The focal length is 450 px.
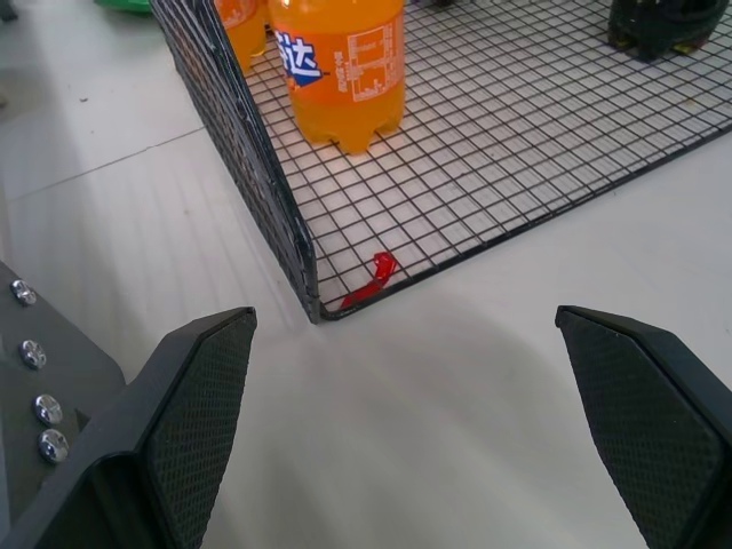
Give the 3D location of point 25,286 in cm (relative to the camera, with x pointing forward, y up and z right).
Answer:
(12.8, -0.3, -9.7)

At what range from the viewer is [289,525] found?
139mm

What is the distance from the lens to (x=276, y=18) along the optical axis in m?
0.205

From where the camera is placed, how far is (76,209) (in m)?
0.242

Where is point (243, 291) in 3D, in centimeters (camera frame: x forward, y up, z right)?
(19.9, -0.6, -5.4)

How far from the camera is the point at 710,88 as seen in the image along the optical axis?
0.258m

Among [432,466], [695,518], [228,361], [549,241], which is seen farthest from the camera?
[549,241]

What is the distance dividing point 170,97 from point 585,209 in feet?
0.880

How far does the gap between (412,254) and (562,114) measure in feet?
0.436

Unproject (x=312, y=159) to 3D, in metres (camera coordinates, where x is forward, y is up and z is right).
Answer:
(0.252, 0.065, -0.029)

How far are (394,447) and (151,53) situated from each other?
34.4 centimetres

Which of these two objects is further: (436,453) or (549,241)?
(549,241)

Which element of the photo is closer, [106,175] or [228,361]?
[228,361]

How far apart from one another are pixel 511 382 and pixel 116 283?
179 millimetres

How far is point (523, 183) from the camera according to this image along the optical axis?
0.224 meters

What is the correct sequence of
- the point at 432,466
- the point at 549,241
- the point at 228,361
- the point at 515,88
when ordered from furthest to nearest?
1. the point at 515,88
2. the point at 549,241
3. the point at 432,466
4. the point at 228,361

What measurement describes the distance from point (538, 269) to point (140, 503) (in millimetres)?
169

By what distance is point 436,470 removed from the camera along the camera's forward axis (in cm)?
14.4

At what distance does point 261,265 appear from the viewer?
207 mm

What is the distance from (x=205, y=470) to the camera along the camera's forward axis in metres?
0.073

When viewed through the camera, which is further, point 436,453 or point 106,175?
point 106,175

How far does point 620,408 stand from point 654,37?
27.7 cm

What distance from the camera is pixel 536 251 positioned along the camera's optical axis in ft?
0.644
